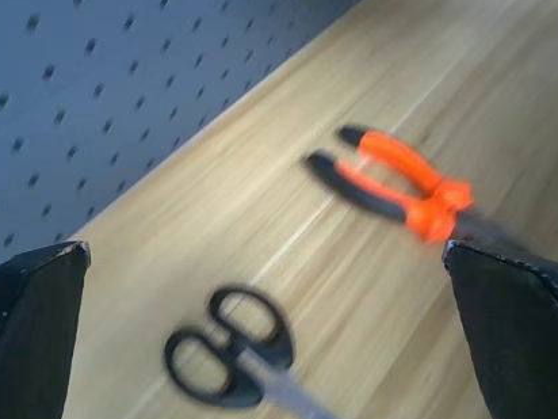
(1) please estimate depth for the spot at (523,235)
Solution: roughly 319mm
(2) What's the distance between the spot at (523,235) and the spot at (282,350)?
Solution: roughly 159mm
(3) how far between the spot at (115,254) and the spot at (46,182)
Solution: roughly 58mm
